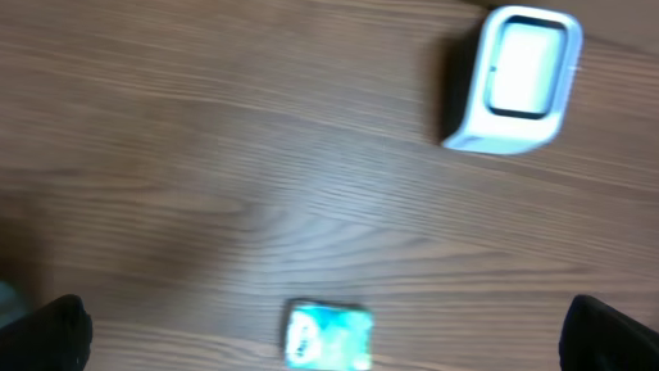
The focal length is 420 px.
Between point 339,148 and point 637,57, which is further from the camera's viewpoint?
point 637,57

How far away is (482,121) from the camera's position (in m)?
0.377

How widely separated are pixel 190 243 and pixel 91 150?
0.120 meters

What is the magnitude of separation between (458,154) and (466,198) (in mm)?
45

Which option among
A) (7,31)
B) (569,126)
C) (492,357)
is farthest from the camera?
(569,126)

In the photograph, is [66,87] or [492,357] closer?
[66,87]

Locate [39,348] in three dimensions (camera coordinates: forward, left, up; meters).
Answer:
(0.076, 0.056, -0.031)

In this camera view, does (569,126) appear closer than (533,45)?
No

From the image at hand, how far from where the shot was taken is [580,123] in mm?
473

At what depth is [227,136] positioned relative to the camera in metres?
0.384

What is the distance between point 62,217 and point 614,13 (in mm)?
573

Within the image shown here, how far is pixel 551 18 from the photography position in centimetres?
36.7

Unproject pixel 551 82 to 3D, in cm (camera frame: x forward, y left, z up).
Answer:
(38.1, -19.8, 9.2)

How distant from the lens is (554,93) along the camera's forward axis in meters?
0.382

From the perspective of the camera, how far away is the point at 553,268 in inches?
17.85

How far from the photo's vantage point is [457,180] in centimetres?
43.5

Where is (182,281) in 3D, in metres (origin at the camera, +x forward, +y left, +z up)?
(0.367, 0.132, -0.086)

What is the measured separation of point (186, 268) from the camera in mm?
369

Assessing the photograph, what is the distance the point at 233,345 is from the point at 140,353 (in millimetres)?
81

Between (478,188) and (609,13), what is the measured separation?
226mm

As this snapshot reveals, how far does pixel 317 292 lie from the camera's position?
0.395 meters

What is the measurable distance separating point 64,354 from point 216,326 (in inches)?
12.01

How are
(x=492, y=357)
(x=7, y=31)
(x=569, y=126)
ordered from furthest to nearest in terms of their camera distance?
1. (x=569, y=126)
2. (x=492, y=357)
3. (x=7, y=31)
